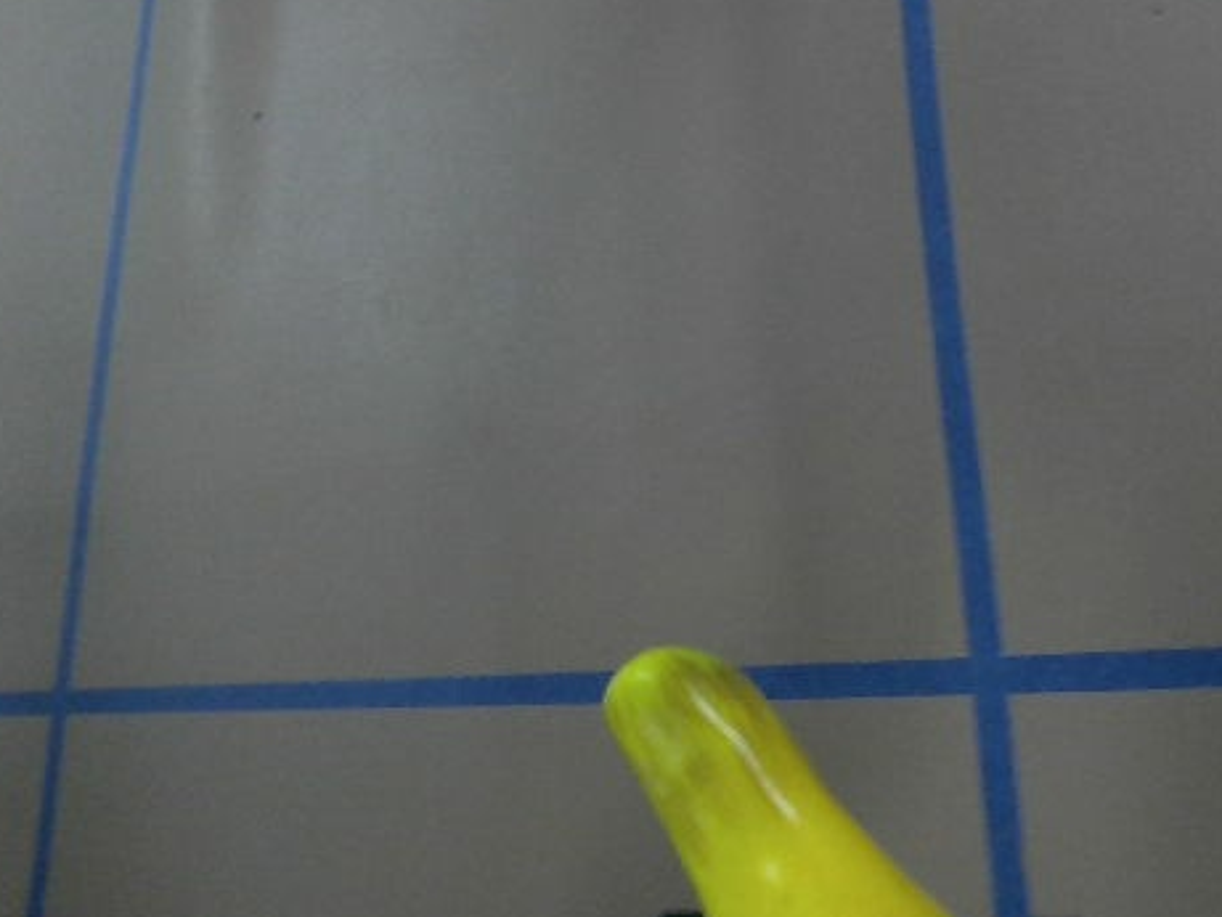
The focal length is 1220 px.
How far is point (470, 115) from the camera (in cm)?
48.2
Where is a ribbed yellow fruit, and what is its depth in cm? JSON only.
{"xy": [793, 878], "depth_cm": 12.7}
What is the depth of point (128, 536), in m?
0.52
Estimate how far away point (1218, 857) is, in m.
0.30
